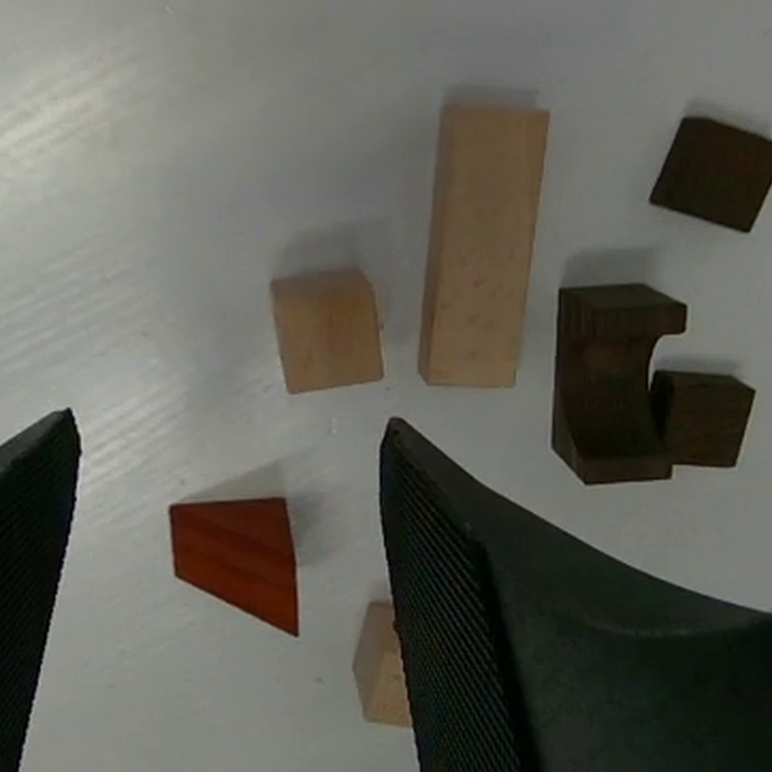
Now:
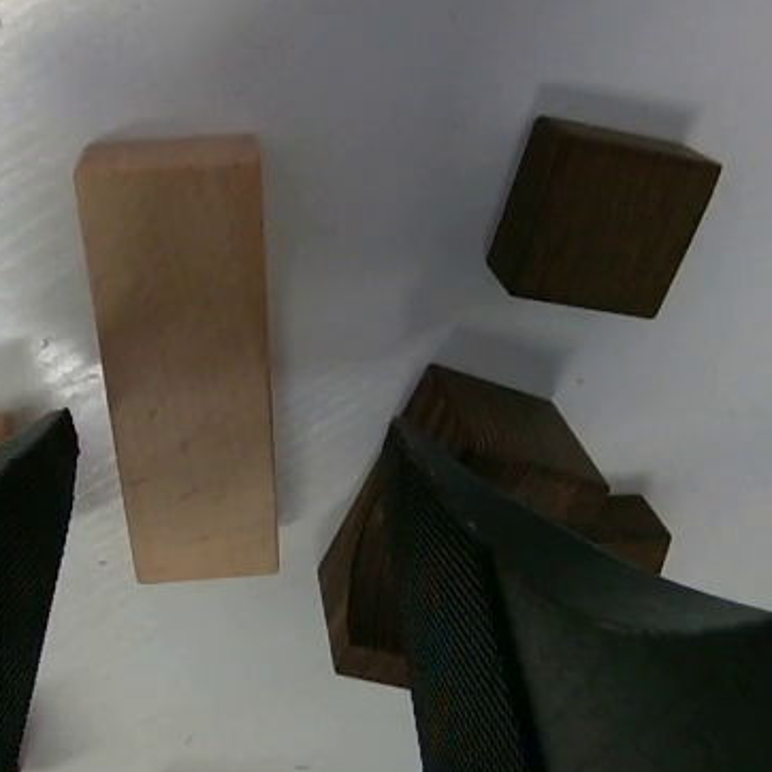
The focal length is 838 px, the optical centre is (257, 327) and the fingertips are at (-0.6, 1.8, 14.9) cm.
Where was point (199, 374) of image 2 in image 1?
[493, 239]
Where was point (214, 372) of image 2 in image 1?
[502, 238]
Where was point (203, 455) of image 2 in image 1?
[490, 286]
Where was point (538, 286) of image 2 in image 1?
[686, 205]
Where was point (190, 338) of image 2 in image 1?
[492, 216]
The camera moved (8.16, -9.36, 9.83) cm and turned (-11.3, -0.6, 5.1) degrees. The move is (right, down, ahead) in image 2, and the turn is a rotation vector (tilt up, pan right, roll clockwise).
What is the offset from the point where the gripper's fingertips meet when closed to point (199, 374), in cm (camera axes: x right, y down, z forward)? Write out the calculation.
Match in image 1: (493, 239)
Lens distortion: small
Corrected for the turn = (493, 239) rotated by (11.3, 0.6, -5.1) degrees = (496, 43)
Shift in y = 43 - 374 = -331 px
Pixels from centre = 43 - 327 = -284 px
Depth = (focal length * move down - pixels from centre * move ahead) / shift = (838 * (-9.36) - (-284) * 9.83) / (-331) = (-7843.68 - (-2791.72)) / (-331) = -5051.96 / (-331) = 15.3 cm
Right of the camera = (x - centre x) * depth / focal length = (199 - 257) * 15.3 / 838 = -1.1 cm
Down from the camera = (y - centre y) * depth / focal length = (374 - 327) * 15.3 / 838 = 0.9 cm
From the fingertips = (right, down, depth) - fingertips = (-1.1, 0.9, 15.3) - (-0.6, 1.8, 14.9) = (-0.5, -0.9, 0.4) cm
Between the fingers? maybe
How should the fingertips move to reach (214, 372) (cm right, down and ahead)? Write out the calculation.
Match in image 1: (502, 238)
Lens distortion: small
Corrected for the turn = (502, 238) rotated by (11.3, 0.6, -5.1) degrees = (506, 41)
Shift in y = 41 - 372 = -331 px
Pixels from centre = 41 - 327 = -286 px
Depth = (focal length * move down - pixels from centre * move ahead) / shift = (838 * (-9.36) - (-286) * 9.83) / (-331) = (-7843.68 - (-2811.38)) / (-331) = -5032.3 / (-331) = 15.2 cm
Right of the camera = (x - centre x) * depth / focal length = (214 - 257) * 15.2 / 838 = -0.8 cm
Down from the camera = (y - centre y) * depth / focal length = (372 - 327) * 15.2 / 838 = 0.8 cm
From the fingertips = (right, down, depth) - fingertips = (-0.8, 0.8, 15.2) - (-0.6, 1.8, 14.9) = (-0.2, -1.0, 0.3) cm
Between the fingers? maybe
